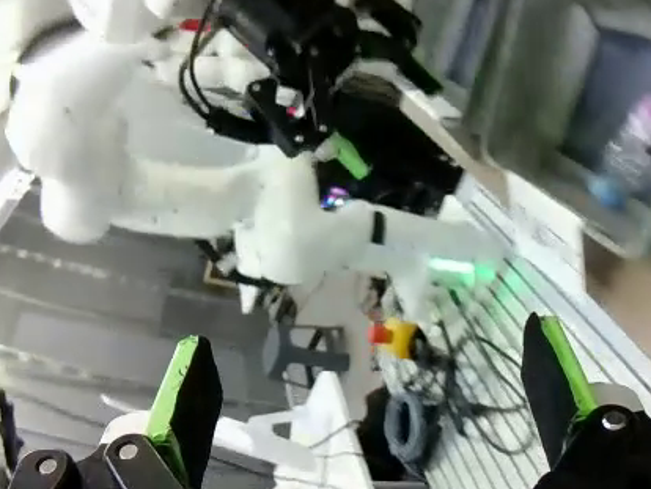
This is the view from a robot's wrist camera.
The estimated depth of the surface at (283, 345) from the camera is 300.3 centimetres.
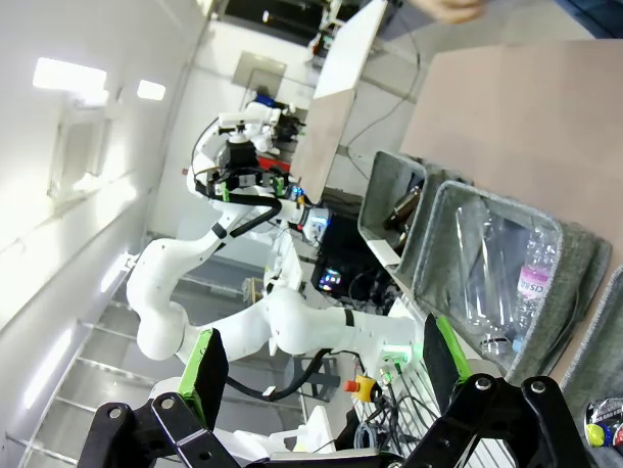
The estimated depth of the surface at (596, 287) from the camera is 36.0 centimetres.
